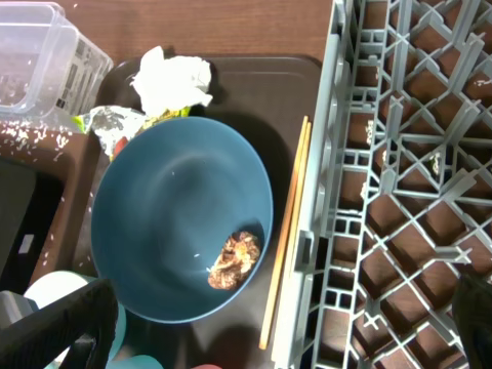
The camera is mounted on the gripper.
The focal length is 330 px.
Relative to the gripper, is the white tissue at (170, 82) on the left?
Yes
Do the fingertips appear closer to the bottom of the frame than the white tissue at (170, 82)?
Yes
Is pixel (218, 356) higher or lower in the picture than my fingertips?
Lower
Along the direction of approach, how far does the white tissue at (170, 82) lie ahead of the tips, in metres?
0.332
